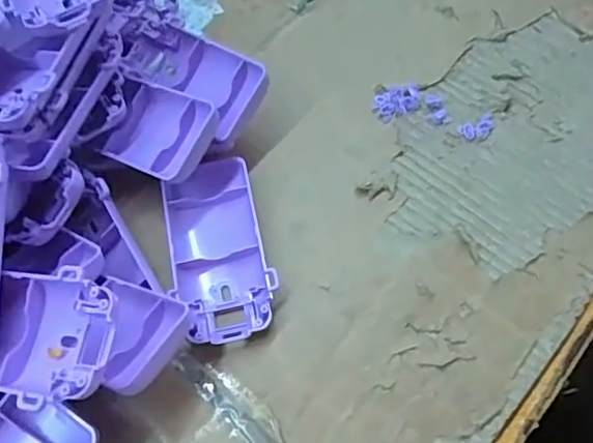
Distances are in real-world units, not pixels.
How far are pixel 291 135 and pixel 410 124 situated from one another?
2.62 inches

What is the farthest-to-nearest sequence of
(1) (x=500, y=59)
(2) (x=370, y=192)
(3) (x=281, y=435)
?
(1) (x=500, y=59) → (2) (x=370, y=192) → (3) (x=281, y=435)

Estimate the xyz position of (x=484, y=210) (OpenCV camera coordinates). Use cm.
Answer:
(9.8, -0.6, 31.7)

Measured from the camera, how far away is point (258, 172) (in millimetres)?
333

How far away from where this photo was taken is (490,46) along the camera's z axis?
1.191ft

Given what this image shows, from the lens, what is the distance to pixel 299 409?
277mm

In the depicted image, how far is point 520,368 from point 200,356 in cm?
14.9

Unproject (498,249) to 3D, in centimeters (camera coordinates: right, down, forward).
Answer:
(10.2, 1.4, 30.7)

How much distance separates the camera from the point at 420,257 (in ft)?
1.006

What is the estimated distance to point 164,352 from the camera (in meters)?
0.248

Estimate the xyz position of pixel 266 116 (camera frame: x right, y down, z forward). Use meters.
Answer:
(-0.017, -0.060, 0.347)

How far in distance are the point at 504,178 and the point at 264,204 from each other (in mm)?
129

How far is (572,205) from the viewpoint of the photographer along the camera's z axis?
318 mm

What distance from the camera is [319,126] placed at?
34.3 cm

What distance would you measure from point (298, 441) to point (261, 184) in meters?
0.133

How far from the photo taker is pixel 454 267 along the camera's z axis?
11.92 inches

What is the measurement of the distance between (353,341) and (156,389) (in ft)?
0.313

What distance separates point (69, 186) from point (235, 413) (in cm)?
12.9

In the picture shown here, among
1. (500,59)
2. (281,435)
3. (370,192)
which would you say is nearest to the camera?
(281,435)

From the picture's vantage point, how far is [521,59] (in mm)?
358

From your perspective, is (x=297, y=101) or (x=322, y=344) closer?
(x=322, y=344)

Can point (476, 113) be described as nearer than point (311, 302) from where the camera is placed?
No

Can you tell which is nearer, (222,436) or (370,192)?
(222,436)
